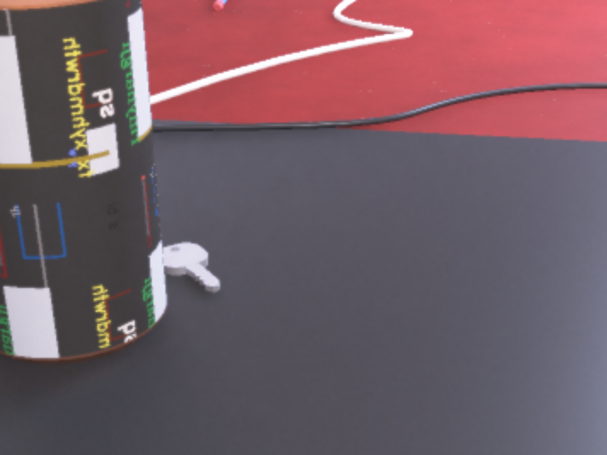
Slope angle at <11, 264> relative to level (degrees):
90
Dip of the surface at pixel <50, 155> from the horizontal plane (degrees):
90
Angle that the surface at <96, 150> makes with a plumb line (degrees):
0
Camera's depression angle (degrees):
25
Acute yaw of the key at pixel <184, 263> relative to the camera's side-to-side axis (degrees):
59
